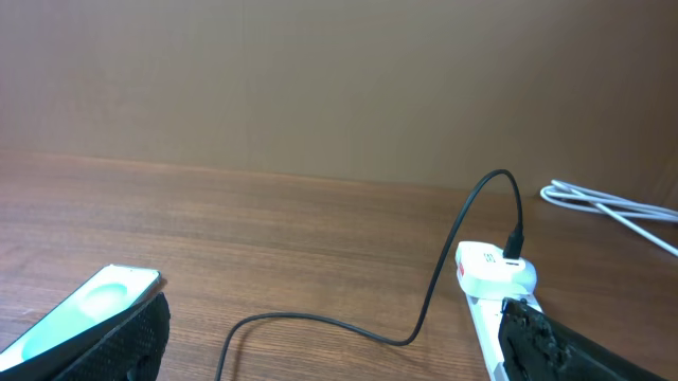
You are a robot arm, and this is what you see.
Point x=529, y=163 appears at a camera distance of 23.7 in.
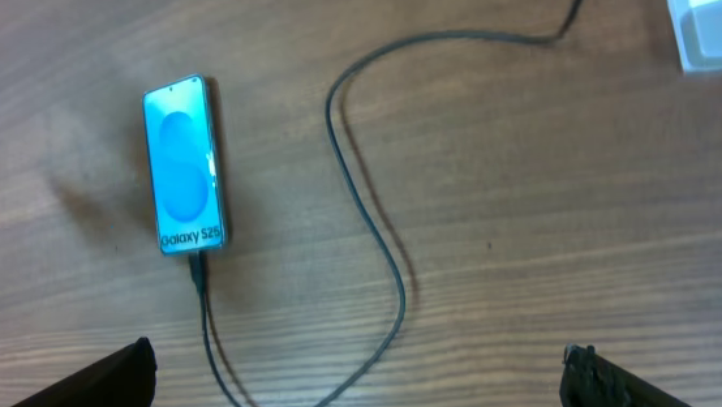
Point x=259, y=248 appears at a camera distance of 13.5 in.
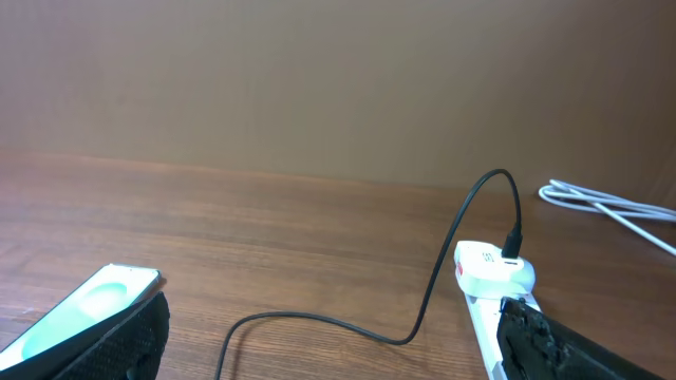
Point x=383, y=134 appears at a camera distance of 23.9 in.
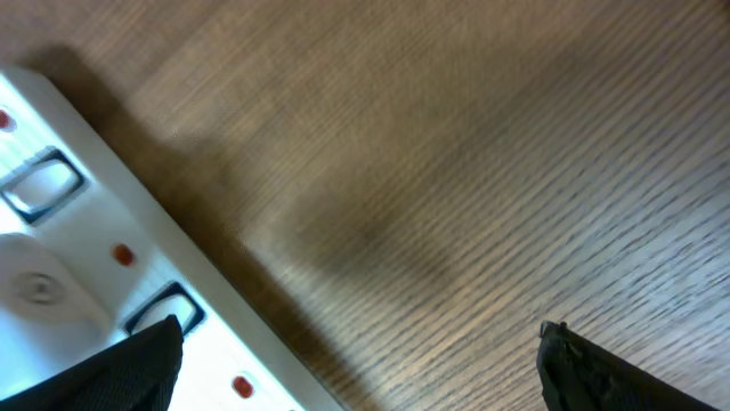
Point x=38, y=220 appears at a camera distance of 4.2 in.
